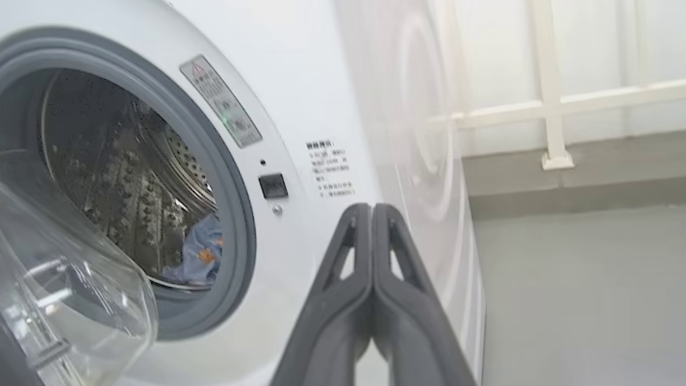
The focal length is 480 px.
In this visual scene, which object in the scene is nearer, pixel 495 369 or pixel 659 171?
pixel 495 369

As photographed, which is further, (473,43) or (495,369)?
(473,43)

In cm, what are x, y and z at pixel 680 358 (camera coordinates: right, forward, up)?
(46.5, 65.1, -22.8)

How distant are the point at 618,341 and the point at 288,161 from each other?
0.61 metres

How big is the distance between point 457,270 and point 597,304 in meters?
0.35

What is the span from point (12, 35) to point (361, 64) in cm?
31.5

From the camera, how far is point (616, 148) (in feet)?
3.60

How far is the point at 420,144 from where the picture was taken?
1.525ft

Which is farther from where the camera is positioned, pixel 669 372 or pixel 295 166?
pixel 669 372

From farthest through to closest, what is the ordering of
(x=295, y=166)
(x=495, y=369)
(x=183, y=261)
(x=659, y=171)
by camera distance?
(x=659, y=171) > (x=495, y=369) > (x=183, y=261) > (x=295, y=166)

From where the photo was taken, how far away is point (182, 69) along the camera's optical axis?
0.36 metres

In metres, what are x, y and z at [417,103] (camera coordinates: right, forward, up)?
(0.075, 0.466, 0.091)

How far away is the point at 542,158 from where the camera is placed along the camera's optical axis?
1.09m

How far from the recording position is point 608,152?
1090mm

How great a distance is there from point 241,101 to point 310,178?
0.08m

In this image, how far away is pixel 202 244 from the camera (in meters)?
0.60

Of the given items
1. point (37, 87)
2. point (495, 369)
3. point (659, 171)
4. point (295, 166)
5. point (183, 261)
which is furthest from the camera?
point (659, 171)

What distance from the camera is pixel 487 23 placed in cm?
102.0

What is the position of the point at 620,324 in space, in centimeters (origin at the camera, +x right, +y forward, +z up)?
(42.7, 73.2, -20.3)

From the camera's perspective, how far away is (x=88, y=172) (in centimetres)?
64.2

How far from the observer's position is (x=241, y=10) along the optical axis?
318 mm

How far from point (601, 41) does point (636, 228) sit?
0.41 m

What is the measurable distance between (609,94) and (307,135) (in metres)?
0.90
